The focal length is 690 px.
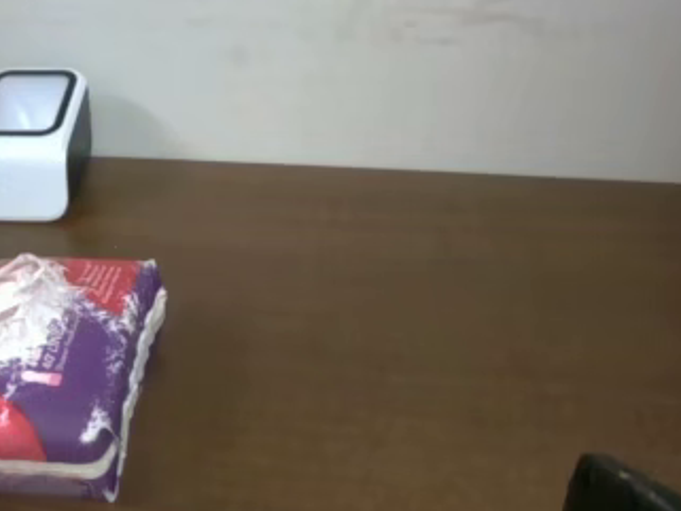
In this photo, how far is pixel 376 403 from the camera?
36.9cm

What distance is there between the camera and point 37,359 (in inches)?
10.90

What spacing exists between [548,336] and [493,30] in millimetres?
267

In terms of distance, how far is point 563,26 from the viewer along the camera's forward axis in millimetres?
575

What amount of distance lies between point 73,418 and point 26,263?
10.8 cm

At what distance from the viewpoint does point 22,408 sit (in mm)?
263

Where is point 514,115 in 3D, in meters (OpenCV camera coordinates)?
(0.142, -0.118, 0.613)

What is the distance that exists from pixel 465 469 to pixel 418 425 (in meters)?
0.03

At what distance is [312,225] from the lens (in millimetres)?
534

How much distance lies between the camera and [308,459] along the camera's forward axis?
330 mm

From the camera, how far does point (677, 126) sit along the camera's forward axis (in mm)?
620

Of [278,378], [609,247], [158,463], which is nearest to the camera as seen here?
[158,463]

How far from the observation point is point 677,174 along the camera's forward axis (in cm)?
64.3

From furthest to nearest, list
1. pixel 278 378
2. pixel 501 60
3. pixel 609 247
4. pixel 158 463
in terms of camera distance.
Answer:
pixel 501 60
pixel 609 247
pixel 278 378
pixel 158 463

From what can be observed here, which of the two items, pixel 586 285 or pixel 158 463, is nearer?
pixel 158 463

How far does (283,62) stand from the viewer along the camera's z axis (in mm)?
585

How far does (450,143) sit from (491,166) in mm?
42

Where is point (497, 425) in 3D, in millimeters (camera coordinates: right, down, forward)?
(76, 84, 365)

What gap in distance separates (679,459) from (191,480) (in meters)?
0.23

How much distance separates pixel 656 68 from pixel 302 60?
0.918 feet

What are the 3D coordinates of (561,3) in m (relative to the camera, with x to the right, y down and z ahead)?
(0.167, -0.196, 0.567)

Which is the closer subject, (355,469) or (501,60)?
(355,469)

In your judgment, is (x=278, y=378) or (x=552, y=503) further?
(x=278, y=378)
